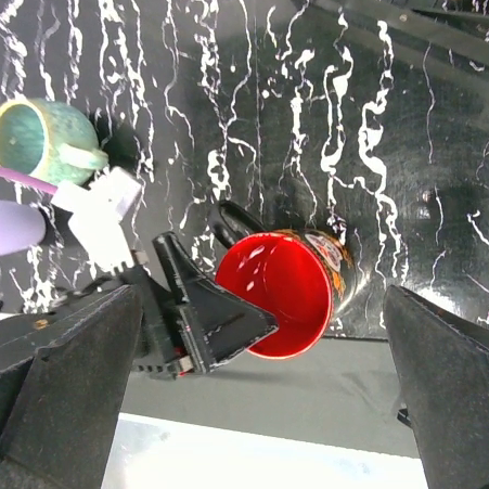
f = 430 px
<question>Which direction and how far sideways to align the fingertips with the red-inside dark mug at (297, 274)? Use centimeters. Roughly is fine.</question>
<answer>3 centimeters to the right, approximately.</answer>
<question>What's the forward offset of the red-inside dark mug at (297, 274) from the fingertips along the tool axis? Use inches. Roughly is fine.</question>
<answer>6 inches along the approach axis.</answer>
